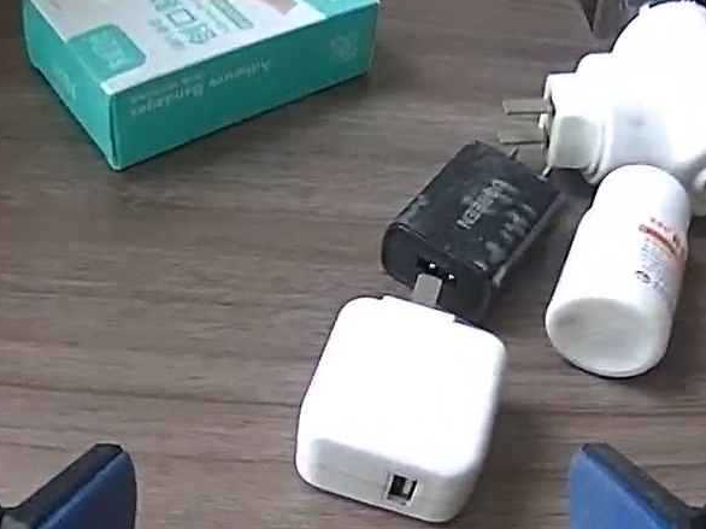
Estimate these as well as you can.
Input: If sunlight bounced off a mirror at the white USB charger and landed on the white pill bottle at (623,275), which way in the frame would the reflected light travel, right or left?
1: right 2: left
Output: 1
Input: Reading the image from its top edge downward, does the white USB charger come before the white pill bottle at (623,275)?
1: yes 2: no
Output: 2
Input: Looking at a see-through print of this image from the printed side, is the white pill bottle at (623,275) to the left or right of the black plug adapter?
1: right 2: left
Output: 1
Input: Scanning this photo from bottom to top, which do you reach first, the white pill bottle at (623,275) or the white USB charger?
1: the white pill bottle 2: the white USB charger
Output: 2
